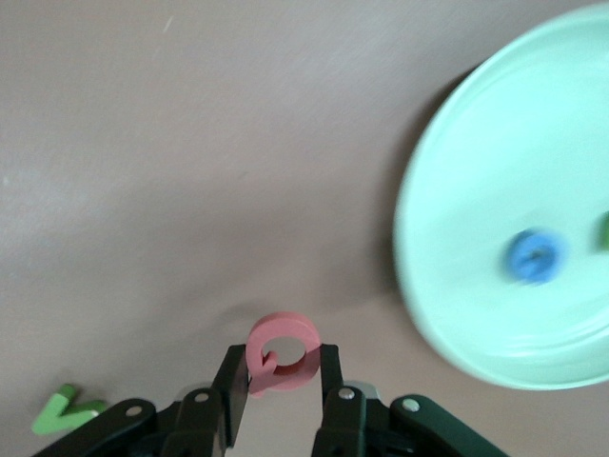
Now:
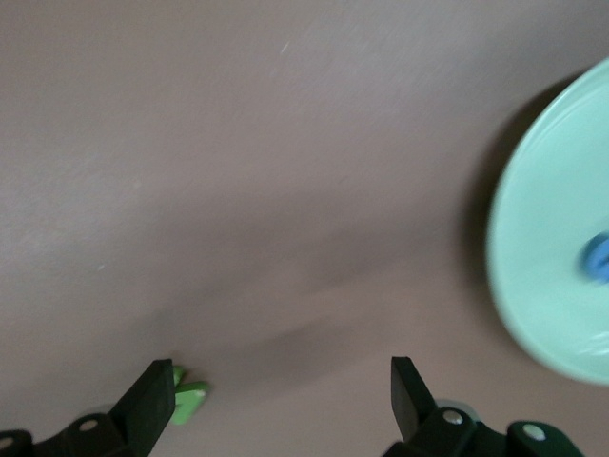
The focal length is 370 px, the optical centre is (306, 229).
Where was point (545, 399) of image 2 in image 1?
[471, 403]
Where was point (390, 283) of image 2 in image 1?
[301, 287]
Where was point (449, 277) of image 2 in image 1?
[364, 280]
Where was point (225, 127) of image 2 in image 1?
[104, 116]
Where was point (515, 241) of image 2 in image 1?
[431, 240]
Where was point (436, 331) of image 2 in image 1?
[353, 338]
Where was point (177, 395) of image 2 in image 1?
[70, 416]
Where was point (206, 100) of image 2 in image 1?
[79, 85]
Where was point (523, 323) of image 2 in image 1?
[439, 328]
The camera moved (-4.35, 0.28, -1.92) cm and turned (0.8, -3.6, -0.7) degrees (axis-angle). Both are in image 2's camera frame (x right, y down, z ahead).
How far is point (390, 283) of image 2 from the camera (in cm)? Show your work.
Match in image 1: (301, 287)
Lens distortion: small
Corrected for the turn = (301, 287) rotated by (-0.8, 3.6, 0.7) degrees = (324, 292)
Shift in x = 324 - 390 = -66 px
Pixels from centre = 324 - 306 = 18 px
Depth = (focal length * move right - pixels from centre * move ahead) / shift = (370 * (-4.35) - 18 * (-1.92)) / (-66) = (-1609.5 - (-34.56)) / (-66) = -1574.94 / (-66) = 23.9 cm
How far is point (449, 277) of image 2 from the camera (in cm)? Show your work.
Match in image 1: (364, 280)
Lens distortion: small
Corrected for the turn = (364, 280) rotated by (-0.8, 3.6, 0.7) degrees = (388, 287)
Shift in x = 388 - 449 = -61 px
Pixels from centre = 388 - 306 = 82 px
Depth = (focal length * move right - pixels from centre * move ahead) / shift = (370 * (-4.35) - 82 * (-1.92)) / (-61) = (-1609.5 - (-157.44)) / (-61) = -1452.06 / (-61) = 23.8 cm
